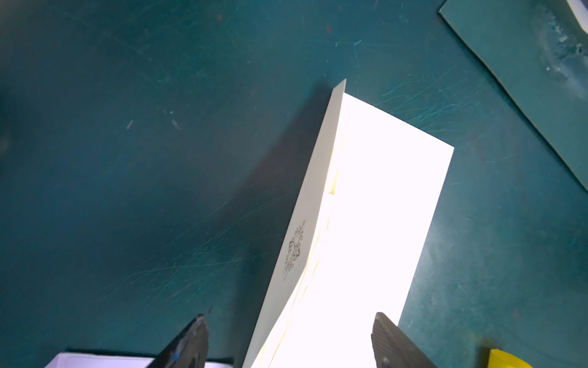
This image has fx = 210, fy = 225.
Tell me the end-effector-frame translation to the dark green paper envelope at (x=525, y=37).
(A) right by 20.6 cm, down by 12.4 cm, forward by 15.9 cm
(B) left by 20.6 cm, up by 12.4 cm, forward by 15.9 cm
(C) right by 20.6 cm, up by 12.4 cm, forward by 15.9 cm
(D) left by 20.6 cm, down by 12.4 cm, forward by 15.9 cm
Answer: C
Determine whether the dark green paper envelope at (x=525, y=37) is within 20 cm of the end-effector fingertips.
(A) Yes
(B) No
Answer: B
